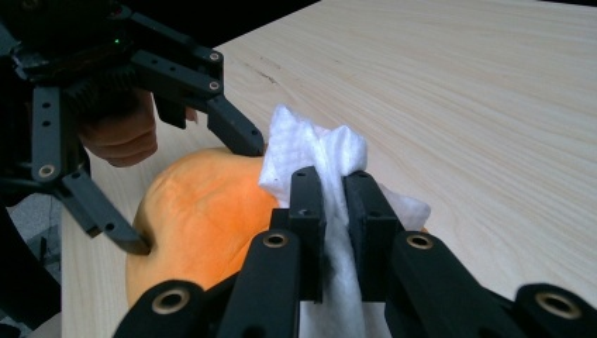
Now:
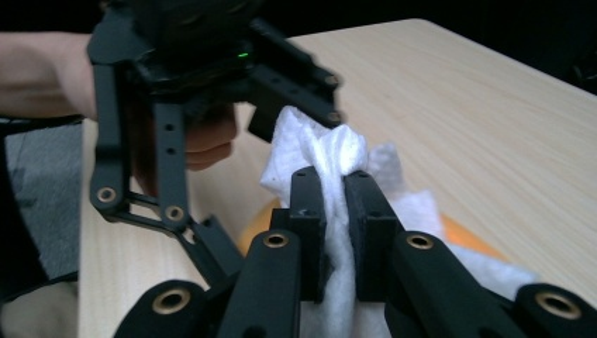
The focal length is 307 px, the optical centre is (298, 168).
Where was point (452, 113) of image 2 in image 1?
[402, 58]
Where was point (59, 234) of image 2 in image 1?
hidden
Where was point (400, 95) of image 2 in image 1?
[349, 56]
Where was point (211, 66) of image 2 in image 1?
[83, 64]
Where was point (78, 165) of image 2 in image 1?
hidden
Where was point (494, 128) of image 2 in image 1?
[445, 61]
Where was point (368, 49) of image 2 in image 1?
[317, 24]
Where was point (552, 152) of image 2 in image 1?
[506, 67]
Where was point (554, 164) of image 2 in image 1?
[508, 78]
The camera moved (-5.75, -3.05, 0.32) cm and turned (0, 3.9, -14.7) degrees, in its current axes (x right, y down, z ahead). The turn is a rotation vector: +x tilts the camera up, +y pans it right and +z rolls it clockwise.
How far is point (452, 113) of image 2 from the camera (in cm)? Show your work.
In image 1: (402, 58)
Lens distortion: small
Corrected for the turn = (402, 58) rotated by (0, -3.9, 14.7) degrees = (403, 87)
Parallax in x = 403 - 452 = -49 px
Pixels from centre = 403 - 298 = 105 px
Depth = (focal length * move right - pixels from centre * move ahead) / parallax = (307 * (-5.75) - 105 * 0.32) / (-49) = (-1765.25 - 33.6) / (-49) = -1798.85 / (-49) = 36.7 cm
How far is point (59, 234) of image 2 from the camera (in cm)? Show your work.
In image 1: hidden, so can't triangulate
Depth: about 101.1 cm
